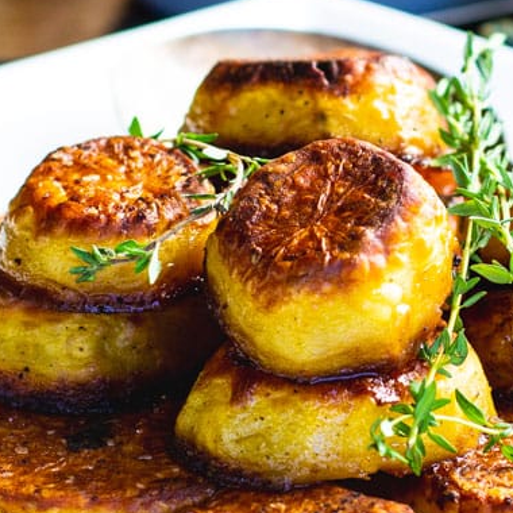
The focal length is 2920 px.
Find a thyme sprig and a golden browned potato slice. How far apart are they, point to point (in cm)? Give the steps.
Thyme sprig: at (471, 273), depth ~ 51.0 cm
Golden browned potato slice: at (308, 423), depth ~ 46.4 cm
Gap across the image ~ 3.6 cm
Depth gap = 51.0 - 46.4 = 4.6 cm
Distance = sqrt(gap across the image**2 + depth gap**2) = sqrt(3.6**2 + 4.6**2) = 5.8 cm
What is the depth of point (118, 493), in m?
0.469
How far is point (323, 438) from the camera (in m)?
0.464
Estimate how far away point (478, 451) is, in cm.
48.1
